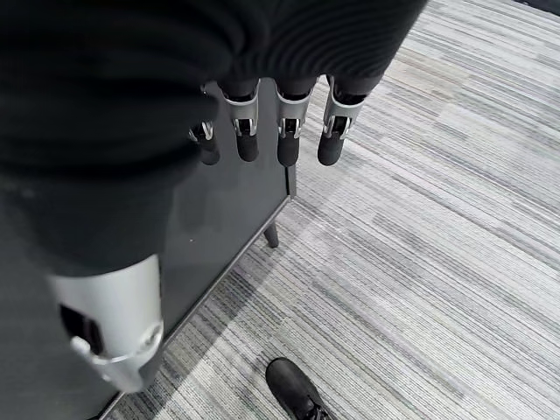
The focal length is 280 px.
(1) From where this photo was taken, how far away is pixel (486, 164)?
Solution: 0.674 m from the camera.
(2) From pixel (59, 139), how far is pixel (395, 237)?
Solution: I'd say 0.658 m.
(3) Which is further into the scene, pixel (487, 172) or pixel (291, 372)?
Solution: It would be pixel (487, 172).
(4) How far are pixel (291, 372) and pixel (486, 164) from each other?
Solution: It comes to 0.664 m.
